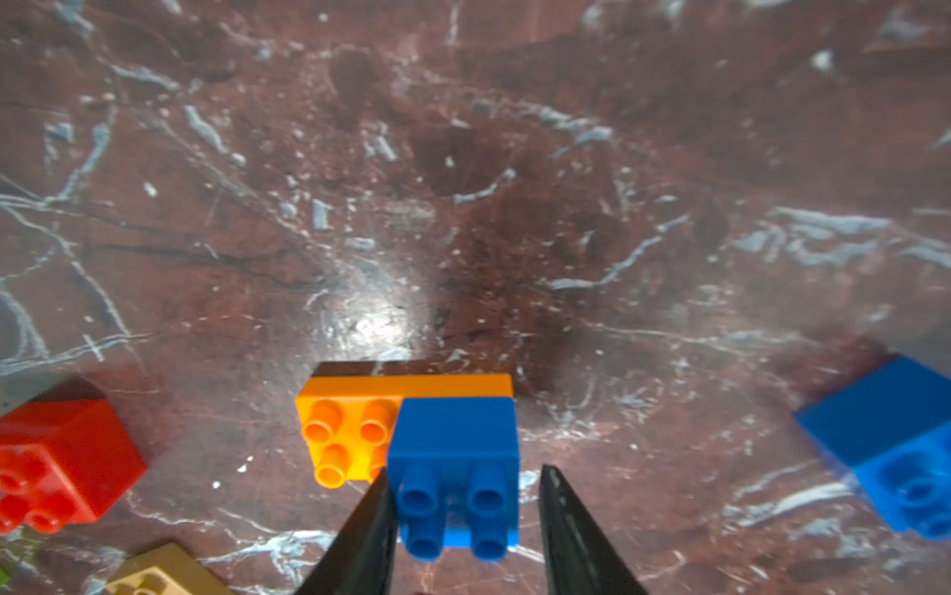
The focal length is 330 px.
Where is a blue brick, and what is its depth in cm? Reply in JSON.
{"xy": [453, 447], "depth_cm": 8.1}
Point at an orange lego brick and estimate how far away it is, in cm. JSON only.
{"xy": [348, 407], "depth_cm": 9.9}
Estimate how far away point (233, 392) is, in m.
0.111
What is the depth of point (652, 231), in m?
0.085
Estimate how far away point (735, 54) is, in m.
0.071
